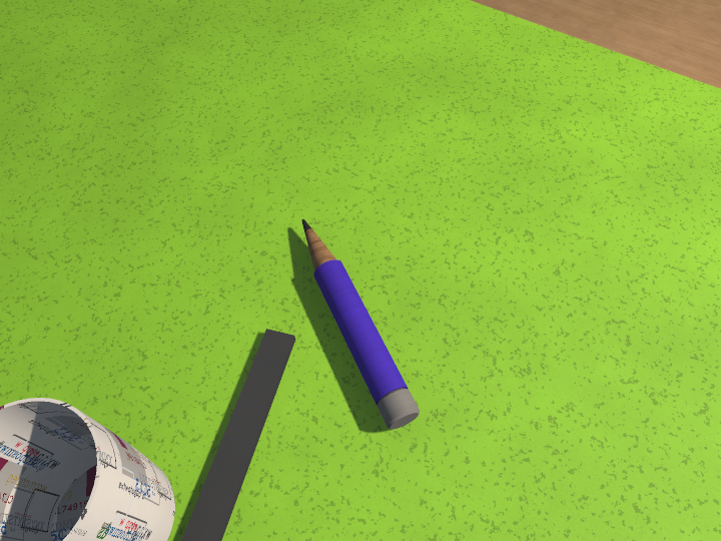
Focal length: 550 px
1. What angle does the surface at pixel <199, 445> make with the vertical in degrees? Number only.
90
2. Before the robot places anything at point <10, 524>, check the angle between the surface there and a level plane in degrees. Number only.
89
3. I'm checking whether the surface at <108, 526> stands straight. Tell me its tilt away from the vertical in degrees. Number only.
0
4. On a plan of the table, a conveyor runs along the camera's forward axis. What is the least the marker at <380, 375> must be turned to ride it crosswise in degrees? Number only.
66
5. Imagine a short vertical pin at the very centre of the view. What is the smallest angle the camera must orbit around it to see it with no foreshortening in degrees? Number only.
58
